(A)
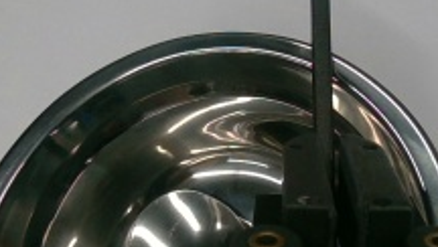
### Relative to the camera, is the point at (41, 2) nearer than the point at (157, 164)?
No.

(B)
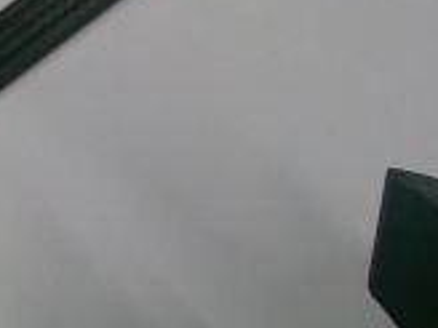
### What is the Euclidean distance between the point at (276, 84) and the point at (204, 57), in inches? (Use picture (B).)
Just about 0.9 inches.

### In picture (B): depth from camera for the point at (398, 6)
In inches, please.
Its depth is about 7.9 inches.

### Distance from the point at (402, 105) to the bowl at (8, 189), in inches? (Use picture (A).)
Estimated: 4.8 inches.

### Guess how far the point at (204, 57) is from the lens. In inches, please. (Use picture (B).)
It's about 7.3 inches away.

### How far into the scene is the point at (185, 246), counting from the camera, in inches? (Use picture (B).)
It's about 6.0 inches away.

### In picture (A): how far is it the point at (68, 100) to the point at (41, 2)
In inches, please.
Approximately 5.1 inches.

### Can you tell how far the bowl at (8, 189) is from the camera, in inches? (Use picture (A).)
The depth is 5.7 inches.

